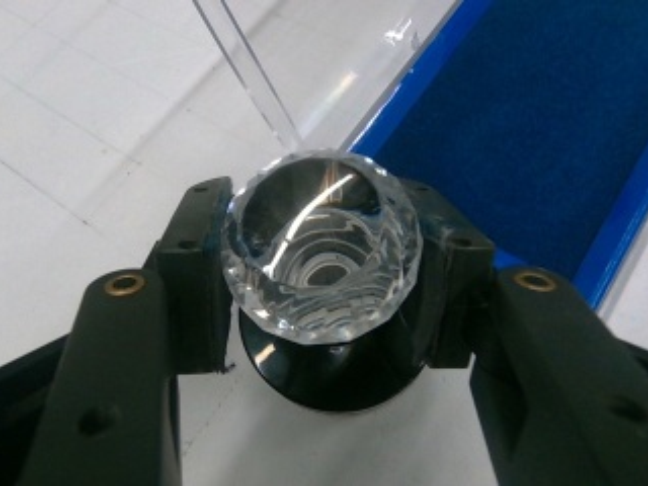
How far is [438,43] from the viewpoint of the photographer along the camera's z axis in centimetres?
15.8

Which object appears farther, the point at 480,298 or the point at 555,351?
the point at 480,298

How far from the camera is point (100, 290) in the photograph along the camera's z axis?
0.238 feet

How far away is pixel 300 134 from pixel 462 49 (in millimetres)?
63

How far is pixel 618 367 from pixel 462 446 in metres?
0.07

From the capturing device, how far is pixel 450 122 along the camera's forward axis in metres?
0.15

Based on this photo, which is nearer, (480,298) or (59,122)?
(480,298)

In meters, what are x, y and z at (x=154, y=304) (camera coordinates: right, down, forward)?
(-0.028, 0.010, 0.070)

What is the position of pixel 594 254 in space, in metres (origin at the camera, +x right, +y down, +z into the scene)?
(0.074, 0.003, 0.127)

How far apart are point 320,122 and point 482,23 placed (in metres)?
0.07

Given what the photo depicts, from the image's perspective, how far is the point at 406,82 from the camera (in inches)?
5.99

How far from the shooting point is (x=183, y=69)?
0.600 ft

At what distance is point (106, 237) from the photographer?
0.15 m

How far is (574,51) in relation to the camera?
0.15 m

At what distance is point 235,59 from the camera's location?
0.18m

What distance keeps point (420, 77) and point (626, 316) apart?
0.10 meters

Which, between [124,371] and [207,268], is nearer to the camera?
[124,371]

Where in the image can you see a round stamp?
(322,248)
